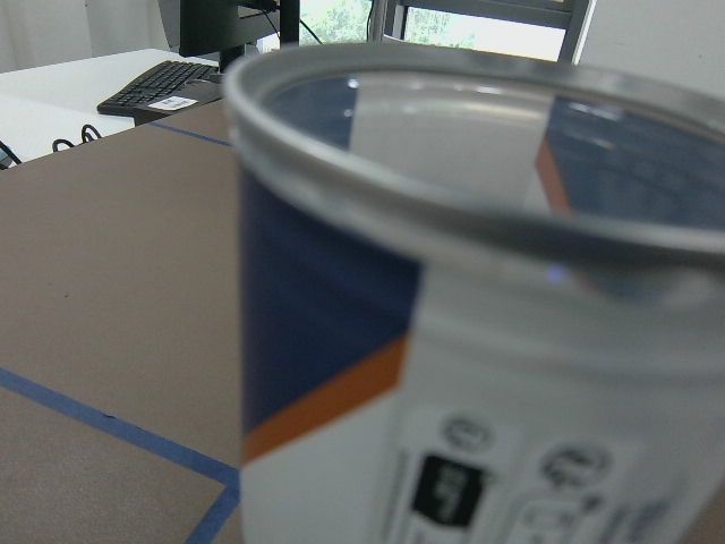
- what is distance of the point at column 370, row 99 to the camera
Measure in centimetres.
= 16.0
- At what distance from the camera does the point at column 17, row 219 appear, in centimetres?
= 44.2
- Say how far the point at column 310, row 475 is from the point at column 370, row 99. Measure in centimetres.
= 11.1
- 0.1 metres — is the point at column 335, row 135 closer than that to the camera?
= No.
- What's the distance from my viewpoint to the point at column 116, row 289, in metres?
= 0.376
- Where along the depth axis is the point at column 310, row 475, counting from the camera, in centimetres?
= 9.7
